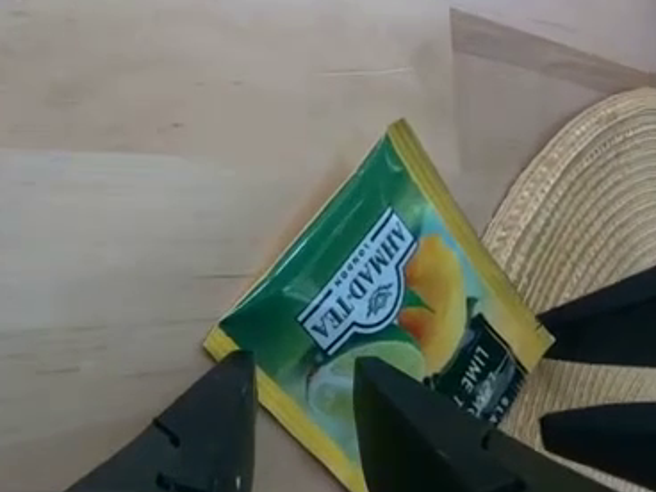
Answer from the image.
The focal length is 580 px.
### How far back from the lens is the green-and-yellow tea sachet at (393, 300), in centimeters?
approx. 12.2 cm

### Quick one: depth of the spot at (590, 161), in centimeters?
approx. 19.3 cm

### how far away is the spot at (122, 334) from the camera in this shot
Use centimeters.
approx. 8.9 cm

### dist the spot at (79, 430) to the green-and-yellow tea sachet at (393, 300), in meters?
approx. 0.066 m

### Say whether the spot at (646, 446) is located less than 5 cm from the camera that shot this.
no

